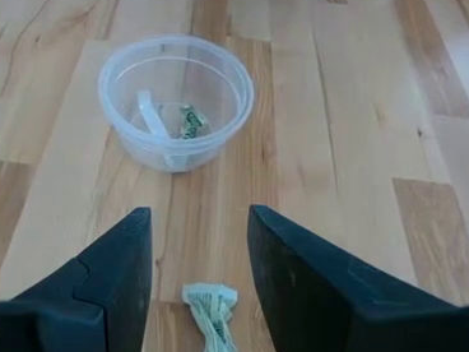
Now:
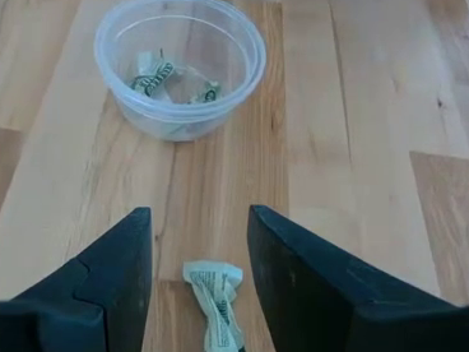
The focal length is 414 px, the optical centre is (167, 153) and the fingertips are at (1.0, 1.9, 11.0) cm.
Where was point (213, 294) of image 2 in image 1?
[209, 314]
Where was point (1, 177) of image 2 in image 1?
[12, 208]
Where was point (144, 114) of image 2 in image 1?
[144, 147]
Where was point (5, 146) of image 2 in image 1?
[16, 178]
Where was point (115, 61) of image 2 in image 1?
[116, 100]
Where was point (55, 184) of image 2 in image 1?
[62, 214]
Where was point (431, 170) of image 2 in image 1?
[412, 195]
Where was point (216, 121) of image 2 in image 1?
[210, 153]
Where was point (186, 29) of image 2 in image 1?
[182, 70]
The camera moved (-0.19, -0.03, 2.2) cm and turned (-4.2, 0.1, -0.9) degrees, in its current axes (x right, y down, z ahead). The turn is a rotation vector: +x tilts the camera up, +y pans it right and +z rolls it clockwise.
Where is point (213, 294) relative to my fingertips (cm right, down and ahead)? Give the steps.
Same point in image 1: (209, 314)
Lens distortion: small
With the camera's turn undone = (209, 314) rotated by (4.2, -0.1, 0.9) degrees = (205, 281)
Parallax in y = 281 - 294 = -13 px
Pixels from centre = 281 - 153 = 128 px
Depth = (focal length * move down - pixels from centre * move ahead) / parallax = (414 * (-0.03) - 128 * 2.2) / (-13) = (-12.42 - 281.6) / (-13) = -294.02 / (-13) = 22.6 cm
Right of the camera = (x - centre x) * depth / focal length = (213 - 167) * 22.6 / 414 = 2.5 cm
Down from the camera = (y - centre y) * depth / focal length = (294 - 153) * 22.6 / 414 = 7.7 cm
Offset = (right, down, depth) - fingertips = (2.5, 7.7, 22.6) - (1.0, 1.9, 11.0) = (1.5, 5.8, 11.6) cm
If I closed now, would that point be between the fingertips? no
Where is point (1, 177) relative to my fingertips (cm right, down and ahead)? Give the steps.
Same point in image 1: (12, 208)
Lens distortion: small, but the shift is too small to rely on once the turn is undone
Depth by eye ~ 25.9 cm
Right of the camera = (x - centre x) * depth / focal length = (1 - 167) * 25.9 / 414 = -10.4 cm
Down from the camera = (y - centre y) * depth / focal length = (177 - 153) * 25.9 / 414 = 1.5 cm
Offset = (right, down, depth) - fingertips = (-10.4, 1.5, 25.9) - (1.0, 1.9, 11.0) = (-11.4, -0.4, 14.9) cm
If I closed now, would that point be between the fingertips? no
